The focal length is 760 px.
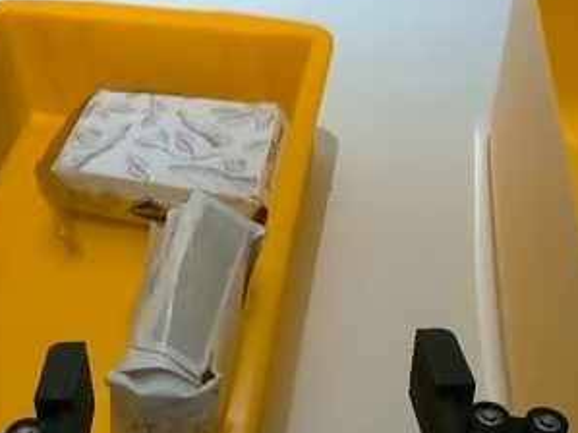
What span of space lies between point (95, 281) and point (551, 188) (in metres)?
0.197

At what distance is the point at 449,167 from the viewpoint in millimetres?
404

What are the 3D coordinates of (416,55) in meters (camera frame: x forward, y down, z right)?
(0.464, -0.096, 0.075)

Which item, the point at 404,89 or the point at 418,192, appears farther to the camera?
the point at 404,89

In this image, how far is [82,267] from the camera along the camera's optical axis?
34.6 centimetres

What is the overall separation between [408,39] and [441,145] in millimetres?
93

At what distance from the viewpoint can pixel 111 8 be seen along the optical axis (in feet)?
1.206

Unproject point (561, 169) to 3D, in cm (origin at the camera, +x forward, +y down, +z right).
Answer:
(24.1, -1.4, 8.3)

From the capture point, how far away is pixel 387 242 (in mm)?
368

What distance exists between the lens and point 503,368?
32.5cm

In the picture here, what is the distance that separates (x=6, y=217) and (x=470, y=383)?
27.3 centimetres

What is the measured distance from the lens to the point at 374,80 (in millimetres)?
449

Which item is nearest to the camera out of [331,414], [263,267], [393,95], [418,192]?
[263,267]

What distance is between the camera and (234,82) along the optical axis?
37.5cm

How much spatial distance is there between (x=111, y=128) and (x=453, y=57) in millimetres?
218

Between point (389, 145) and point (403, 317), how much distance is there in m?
0.109

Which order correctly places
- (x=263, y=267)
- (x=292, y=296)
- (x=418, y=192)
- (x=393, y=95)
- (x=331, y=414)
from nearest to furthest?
(x=263, y=267)
(x=331, y=414)
(x=292, y=296)
(x=418, y=192)
(x=393, y=95)

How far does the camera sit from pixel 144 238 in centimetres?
35.5

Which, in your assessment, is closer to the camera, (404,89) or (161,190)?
(161,190)

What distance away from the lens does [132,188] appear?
1.091 feet

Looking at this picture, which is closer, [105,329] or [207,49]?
[105,329]

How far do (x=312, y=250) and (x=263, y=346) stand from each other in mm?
124

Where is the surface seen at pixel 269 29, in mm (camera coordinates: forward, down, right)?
(357, -87, -10)
